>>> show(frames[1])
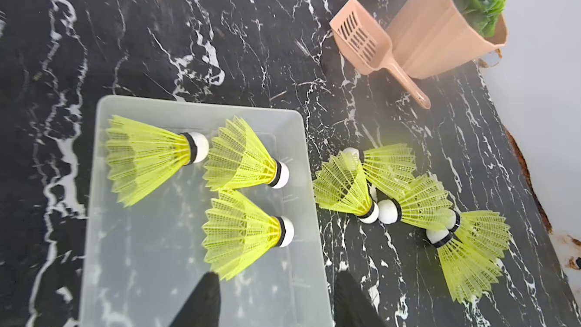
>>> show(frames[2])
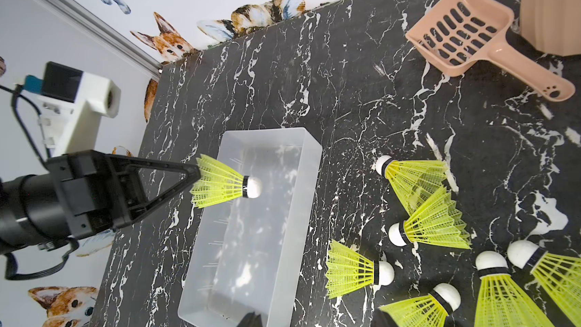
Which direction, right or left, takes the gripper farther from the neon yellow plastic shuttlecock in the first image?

Right

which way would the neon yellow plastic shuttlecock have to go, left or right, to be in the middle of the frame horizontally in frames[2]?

Left

